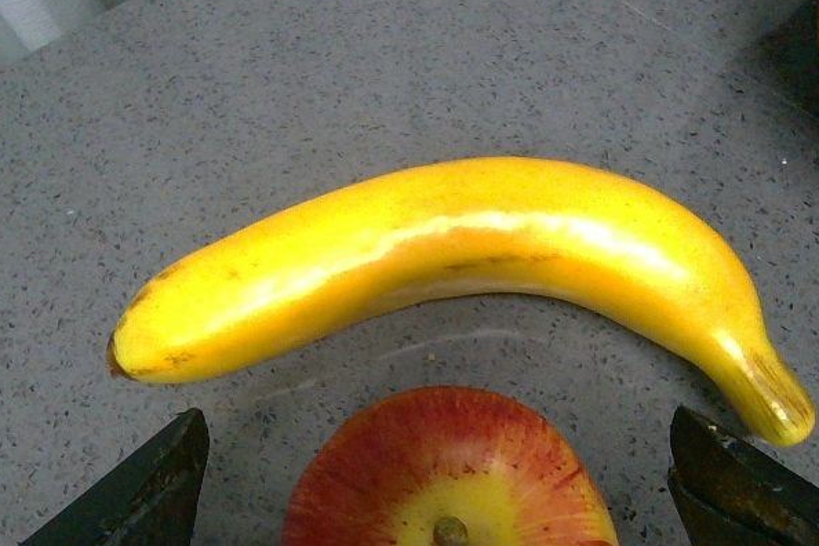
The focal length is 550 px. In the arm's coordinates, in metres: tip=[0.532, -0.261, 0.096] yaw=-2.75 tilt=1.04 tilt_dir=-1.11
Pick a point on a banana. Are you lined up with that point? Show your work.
Banana: pixel (581, 235)
Spot straight below the gripper: (428, 418)
Gap right in the picture: about 0.042 m
Gap up in the picture: about 0.057 m
Picture right, in the arm's axes = (cos(yaw), sin(yaw)) = (cos(-2.75), sin(-2.75)) = (-0.924, -0.382)
Picture up, in the arm's axes = (-sin(yaw), cos(yaw)) = (0.382, -0.924)
Move = gap right * picture right + gap up * picture up = 0.042 * (-0.924, -0.382) + 0.057 * (0.382, -0.924) = (-0.017, -0.069) m
New position = tip + move = (0.532, -0.261) + (-0.017, -0.069) = (0.515, -0.330) m
Distance to move = sqrt((-0.017)^2 + (-0.069)^2) = 0.071 m
Lined up (within 0.02 m)? 0.071 >= 0.02, so no
